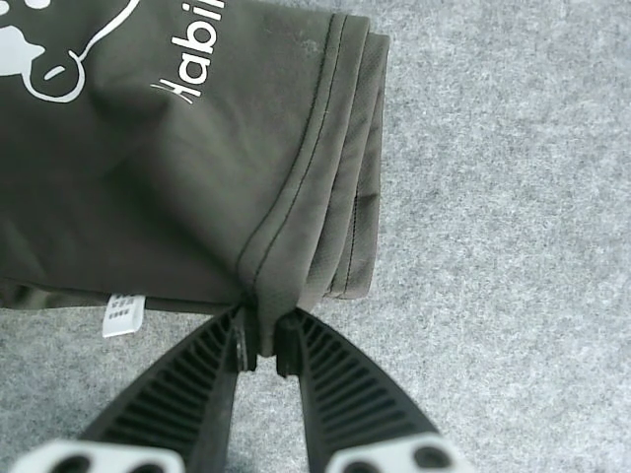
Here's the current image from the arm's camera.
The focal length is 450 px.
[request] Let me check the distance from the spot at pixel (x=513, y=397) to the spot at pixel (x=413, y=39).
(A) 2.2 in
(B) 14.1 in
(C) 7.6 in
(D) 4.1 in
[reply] C
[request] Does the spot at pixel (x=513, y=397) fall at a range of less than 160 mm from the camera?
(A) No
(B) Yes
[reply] A
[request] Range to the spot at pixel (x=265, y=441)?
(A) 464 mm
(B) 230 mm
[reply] B
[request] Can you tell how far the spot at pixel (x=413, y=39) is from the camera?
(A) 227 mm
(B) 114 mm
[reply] A
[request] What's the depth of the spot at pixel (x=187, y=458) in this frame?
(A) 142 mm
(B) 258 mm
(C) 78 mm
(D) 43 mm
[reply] C
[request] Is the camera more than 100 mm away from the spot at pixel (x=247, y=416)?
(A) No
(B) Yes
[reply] B
